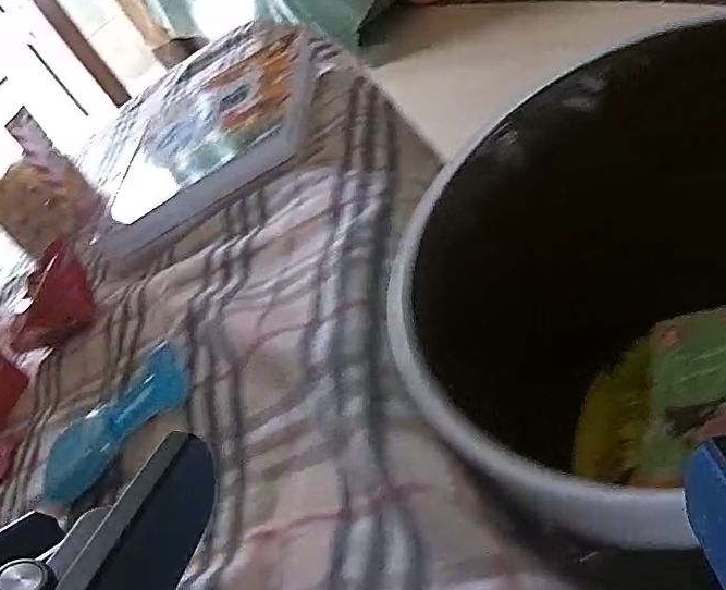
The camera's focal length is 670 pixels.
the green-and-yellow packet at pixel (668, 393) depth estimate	23.3 centimeters
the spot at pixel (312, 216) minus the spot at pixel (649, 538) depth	17.5 centimeters
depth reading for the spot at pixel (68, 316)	39.2 centimeters
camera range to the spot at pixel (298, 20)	169.0 centimeters
